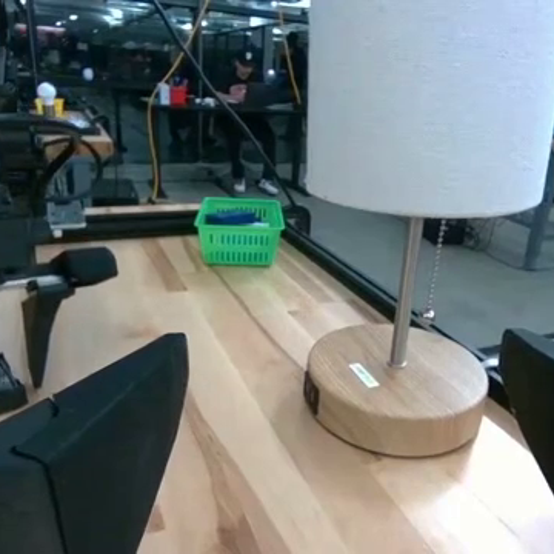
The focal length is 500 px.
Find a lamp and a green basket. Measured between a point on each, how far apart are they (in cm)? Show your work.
Lamp: at (437, 74), depth ≈ 25.1 cm
Green basket: at (239, 245), depth ≈ 64.2 cm
Gap in the image plane ≈ 16.5 cm
Depth gap = 64.2 - 25.1 = 39.1 cm
Straight-line distance = √(gap in the image plane² + depth gap²) = √(16.5² + 39.1²) = 42.4 cm
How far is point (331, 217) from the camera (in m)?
4.147
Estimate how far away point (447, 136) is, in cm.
26.0
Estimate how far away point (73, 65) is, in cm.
379.5
